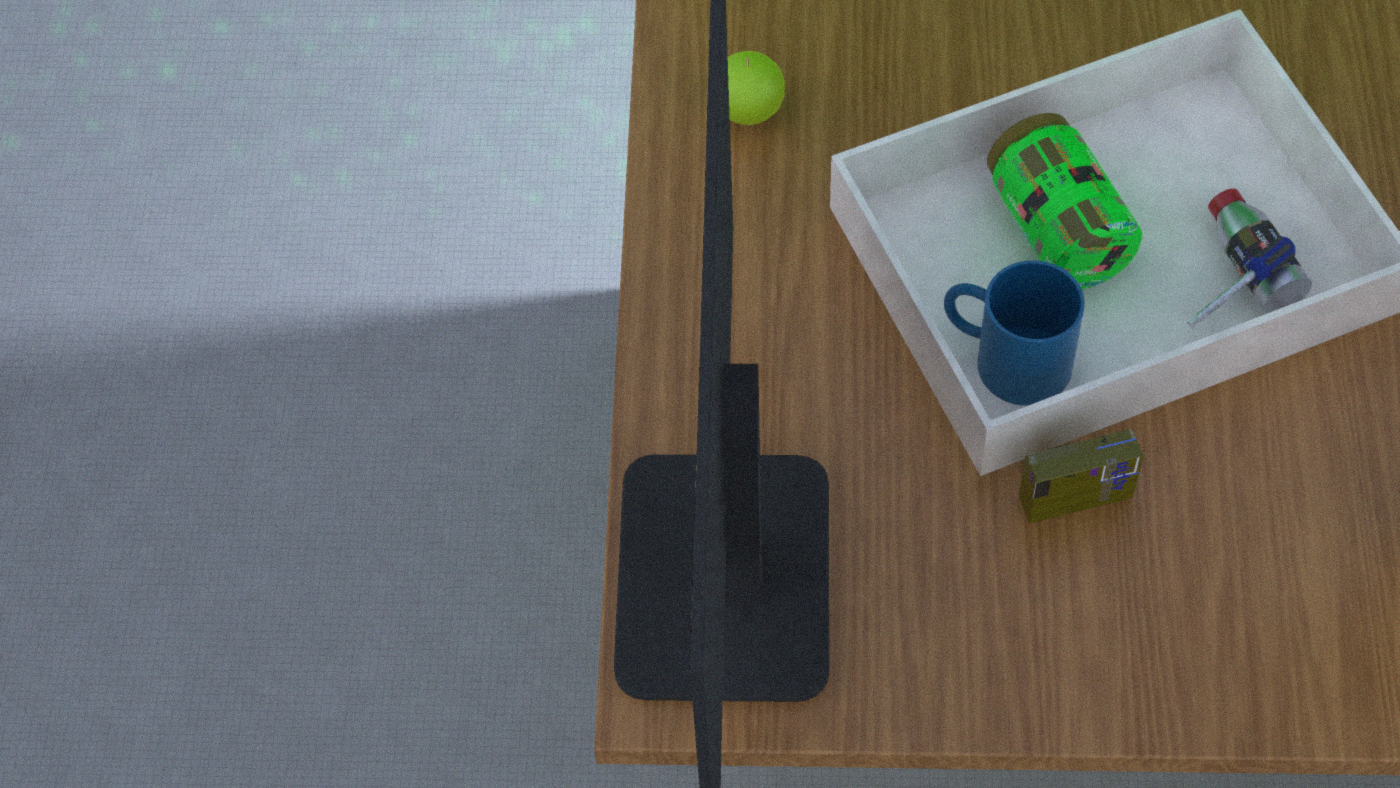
estimated 3D distance, the monitor located at (727, 500) to the spot at (1259, 128)	0.69 meters
the jar located at (1063, 199) ↔ the spot at (1035, 97) distance	0.13 meters
range the screwdriver located at (1256, 270) to the spot at (1290, 220)	0.12 meters
the jar located at (1063, 199) distance from viewpoint	2.01 meters
